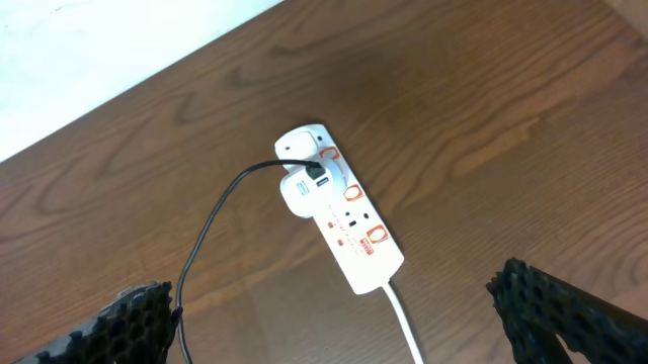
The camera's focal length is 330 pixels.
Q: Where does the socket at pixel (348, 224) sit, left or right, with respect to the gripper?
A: Right
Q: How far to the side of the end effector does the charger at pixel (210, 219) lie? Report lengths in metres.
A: Left by 0.142 m
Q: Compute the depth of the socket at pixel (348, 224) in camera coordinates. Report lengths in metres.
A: About 0.366 m
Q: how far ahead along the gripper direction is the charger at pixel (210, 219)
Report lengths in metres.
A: About 0.286 m
